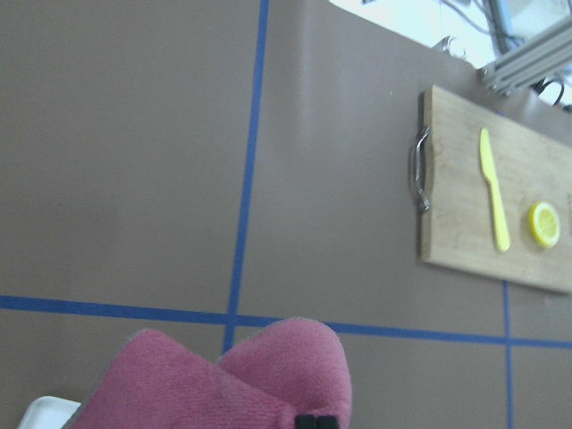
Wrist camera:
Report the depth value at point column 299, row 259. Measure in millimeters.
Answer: 493 millimeters
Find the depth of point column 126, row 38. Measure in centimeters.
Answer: 42.6 centimeters
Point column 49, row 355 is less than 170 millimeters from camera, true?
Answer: no
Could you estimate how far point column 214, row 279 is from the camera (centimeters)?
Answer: 43.3 centimeters
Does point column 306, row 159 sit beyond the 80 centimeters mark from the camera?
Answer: no
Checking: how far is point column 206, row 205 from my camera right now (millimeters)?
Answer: 442 millimeters
